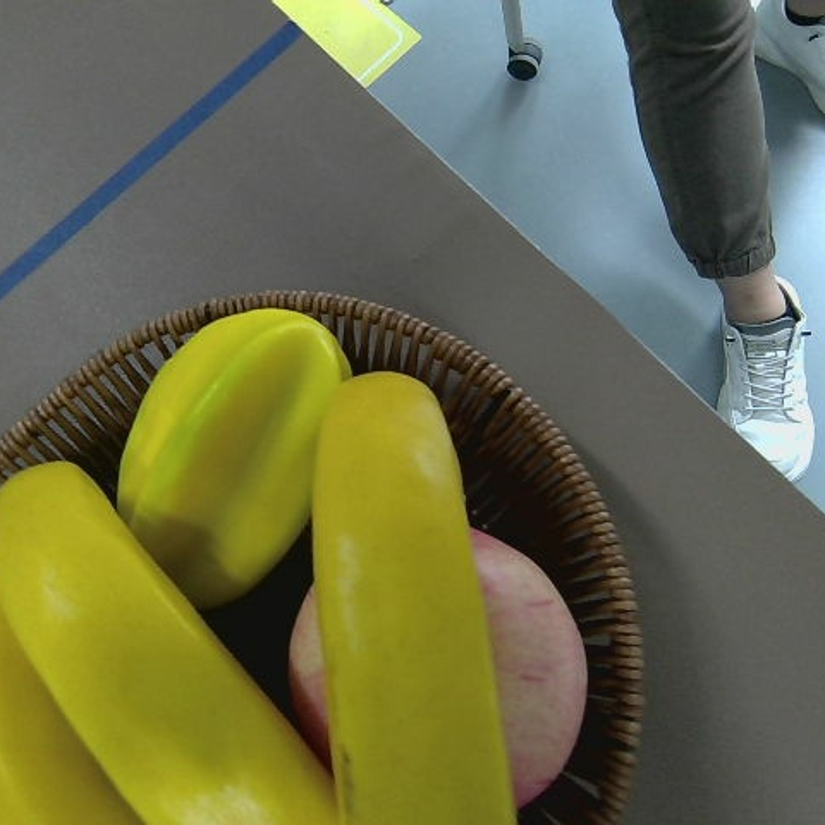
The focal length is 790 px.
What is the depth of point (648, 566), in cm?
27.8
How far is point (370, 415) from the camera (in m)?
0.20
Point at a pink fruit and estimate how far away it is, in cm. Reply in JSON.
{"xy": [533, 631], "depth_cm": 20.4}
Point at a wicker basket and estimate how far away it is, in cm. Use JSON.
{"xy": [533, 497], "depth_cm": 26.5}
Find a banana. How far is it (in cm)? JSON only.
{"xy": [420, 755], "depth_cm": 16.4}
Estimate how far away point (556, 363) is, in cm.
29.9
